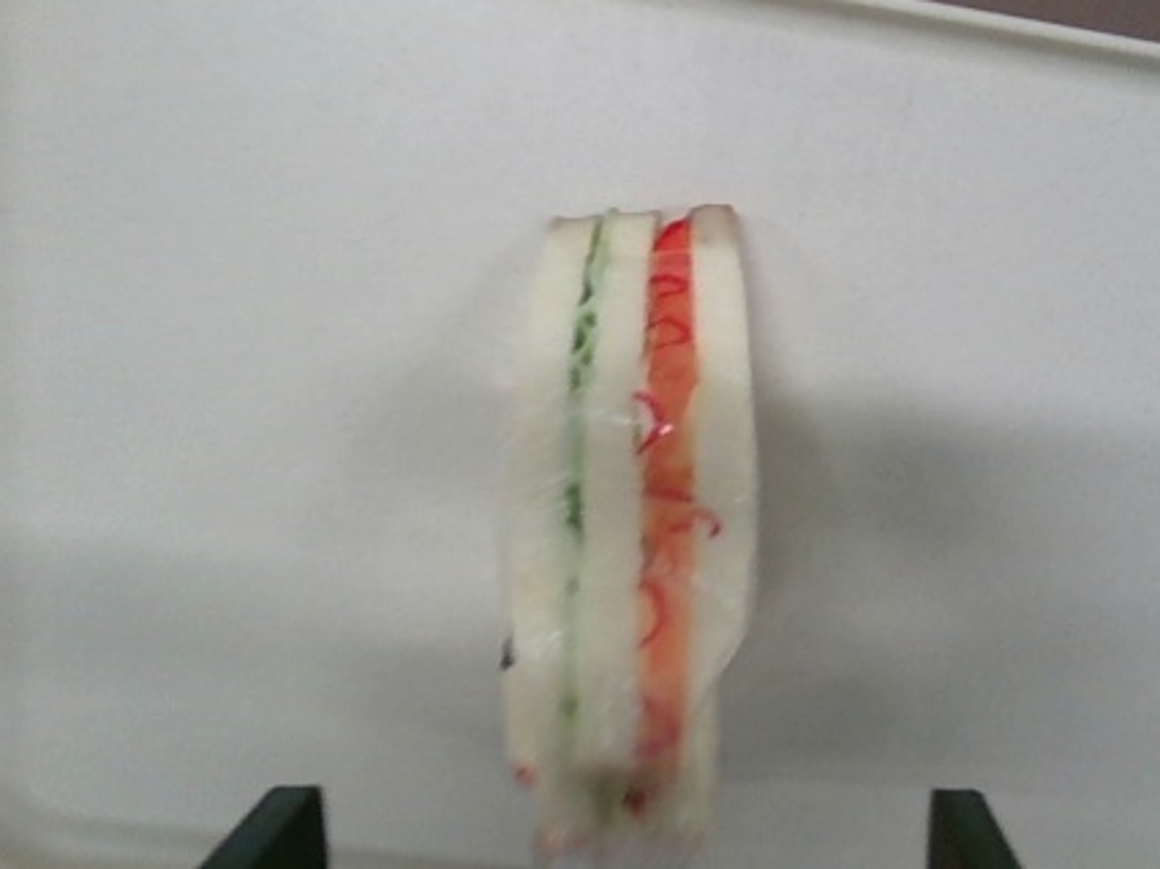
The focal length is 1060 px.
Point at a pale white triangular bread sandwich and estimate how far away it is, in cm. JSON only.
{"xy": [630, 540], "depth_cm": 19.9}
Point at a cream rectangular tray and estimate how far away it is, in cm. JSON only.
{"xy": [1142, 347], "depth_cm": 27.4}
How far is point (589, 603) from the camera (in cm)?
19.7
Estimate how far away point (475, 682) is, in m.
0.293
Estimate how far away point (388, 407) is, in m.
0.272
